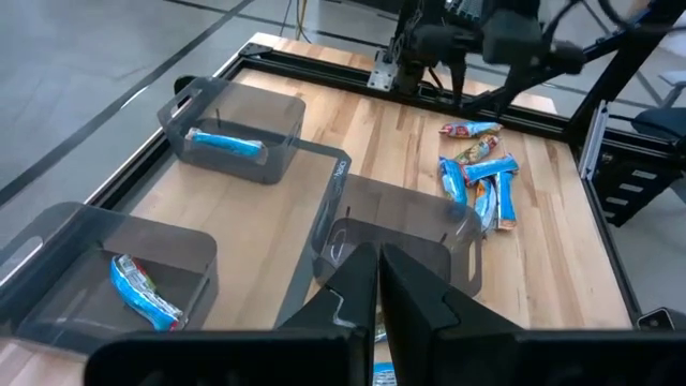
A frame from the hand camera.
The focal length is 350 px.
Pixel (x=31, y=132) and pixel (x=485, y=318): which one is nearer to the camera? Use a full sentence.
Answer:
Between pixel (x=31, y=132) and pixel (x=485, y=318), the lens is nearest to pixel (x=485, y=318).
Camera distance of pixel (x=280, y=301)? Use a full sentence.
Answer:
Pixel (x=280, y=301) sits 41.9 centimetres from the camera.
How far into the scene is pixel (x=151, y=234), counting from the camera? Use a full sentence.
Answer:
From the lens, pixel (x=151, y=234) is about 39.3 centimetres away.
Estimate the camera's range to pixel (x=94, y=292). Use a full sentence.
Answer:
Looking through the camera, pixel (x=94, y=292) is about 39.5 centimetres away.
